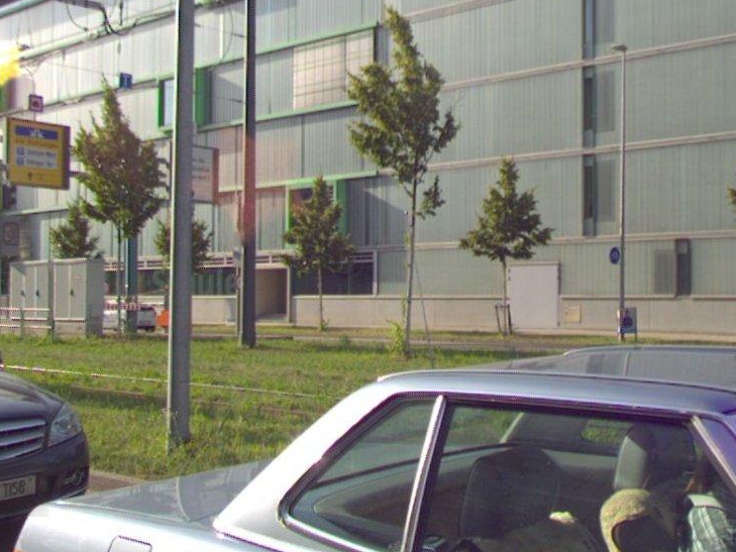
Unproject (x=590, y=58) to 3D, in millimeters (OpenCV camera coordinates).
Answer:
(9245, -8792, 41743)

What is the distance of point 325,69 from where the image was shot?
51627mm

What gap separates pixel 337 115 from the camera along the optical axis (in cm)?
5124

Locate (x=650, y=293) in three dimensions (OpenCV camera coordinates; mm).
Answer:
(11193, 642, 39853)

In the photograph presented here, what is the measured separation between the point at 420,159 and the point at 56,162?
70.0ft

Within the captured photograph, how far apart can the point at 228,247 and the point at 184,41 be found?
48919 millimetres

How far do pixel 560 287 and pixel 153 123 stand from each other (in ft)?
95.0

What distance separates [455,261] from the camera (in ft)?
152

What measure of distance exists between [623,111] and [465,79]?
811 cm

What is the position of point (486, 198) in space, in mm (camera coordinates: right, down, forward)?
(5292, -3384, 45127)

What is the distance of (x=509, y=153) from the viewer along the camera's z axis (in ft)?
146

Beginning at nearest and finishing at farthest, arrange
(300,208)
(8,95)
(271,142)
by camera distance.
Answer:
(300,208)
(271,142)
(8,95)

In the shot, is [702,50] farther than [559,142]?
No

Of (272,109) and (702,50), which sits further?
(272,109)

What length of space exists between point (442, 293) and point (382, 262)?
155 inches

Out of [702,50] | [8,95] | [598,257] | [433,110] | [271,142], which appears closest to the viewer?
[433,110]

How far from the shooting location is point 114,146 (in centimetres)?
2723

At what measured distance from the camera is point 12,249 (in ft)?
103

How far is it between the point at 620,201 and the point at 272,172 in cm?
2390

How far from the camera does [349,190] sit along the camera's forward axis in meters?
50.6

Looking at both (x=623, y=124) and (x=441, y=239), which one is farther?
(x=441, y=239)

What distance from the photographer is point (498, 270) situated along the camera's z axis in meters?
44.7

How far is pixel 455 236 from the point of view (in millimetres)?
46245
